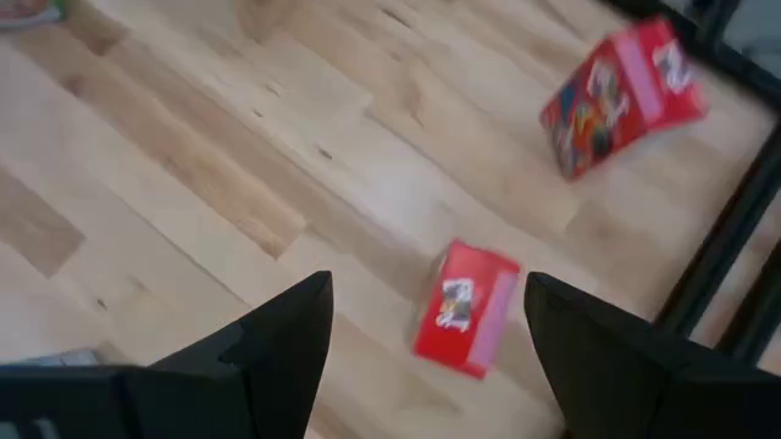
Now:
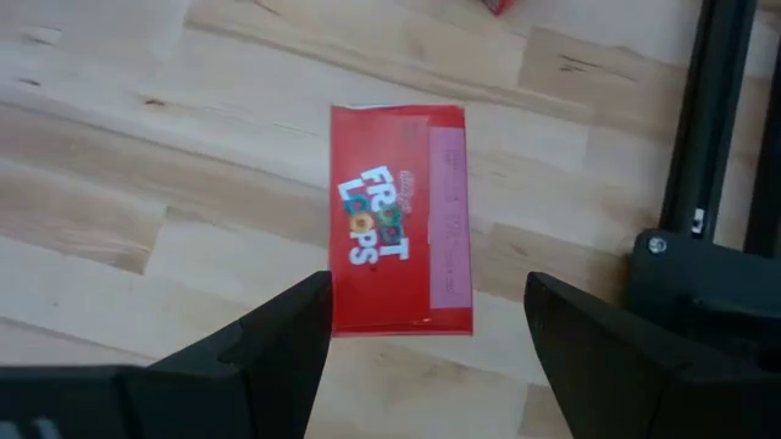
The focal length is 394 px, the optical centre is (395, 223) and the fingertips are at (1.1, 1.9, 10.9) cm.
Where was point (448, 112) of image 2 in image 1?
[512, 266]
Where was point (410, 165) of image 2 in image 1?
[483, 285]
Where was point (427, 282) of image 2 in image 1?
[473, 346]
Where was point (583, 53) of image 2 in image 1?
[617, 228]
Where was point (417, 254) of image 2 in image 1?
[470, 331]
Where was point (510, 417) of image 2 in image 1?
out of view
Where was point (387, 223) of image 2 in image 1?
[460, 310]
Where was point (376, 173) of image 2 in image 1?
[465, 282]
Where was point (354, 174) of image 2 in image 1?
[453, 278]
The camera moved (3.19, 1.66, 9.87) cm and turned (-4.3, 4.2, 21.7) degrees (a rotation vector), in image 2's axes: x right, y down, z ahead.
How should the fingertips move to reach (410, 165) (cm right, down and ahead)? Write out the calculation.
In image 1: (483, 285)
Lens distortion: small
With the camera's turn undone = (483, 285) rotated by (4.3, -4.2, -21.7) degrees = (464, 224)
Disparity in y = 224 − 165 = 59 px
Pixels from centre = 224 − 223 = 1 px
Depth = (focal length × move down − pixels from centre × move ahead) / disparity = (394 × 1.66 − 1 × 9.87) / 59 = (654.04 − 9.87) / 59 = 644.17 / 59 = 10.9 cm
Right of the camera = (x − centre x) × depth / focal length = (410 − 395) × 10.9 / 394 = 0.4 cm
Down from the camera = (y − centre y) × depth / focal length = (165 − 223) × 10.9 / 394 = -1.6 cm
From the fingertips = (right, down, depth) − fingertips = (0.4, -1.6, 10.9) − (1.1, 1.9, 10.9) = (-0.7, -3.5, 0.0) cm
If I closed now, would that point be between the fingertips? no
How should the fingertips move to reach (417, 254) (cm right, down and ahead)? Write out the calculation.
In image 1: (470, 331)
Lens distortion: small
With the camera's turn undone = (470, 331) rotated by (4.3, -4.2, -21.7) degrees = (468, 270)
Disparity in x = 468 − 417 = 51 px
Pixels from centre = 468 − 395 = 73 px
Depth = (focal length × move right − pixels from centre × move ahead) / disparity = (394 × 3.19 − 73 × 9.87) / 51 = (1256.86 − 720.51) / 51 = 536.35 / 51 = 10.5 cm
Right of the camera = (x − centre x) × depth / focal length = (417 − 395) × 10.5 / 394 = 0.6 cm
Down from the camera = (y − centre y) × depth / focal length = (254 − 223) × 10.5 / 394 = 0.8 cm
From the fingertips = (right, down, depth) − fingertips = (0.6, 0.8, 10.5) − (1.1, 1.9, 10.9) = (-0.5, -1.1, -0.4) cm
If I closed now, would that point be between the fingertips? maybe
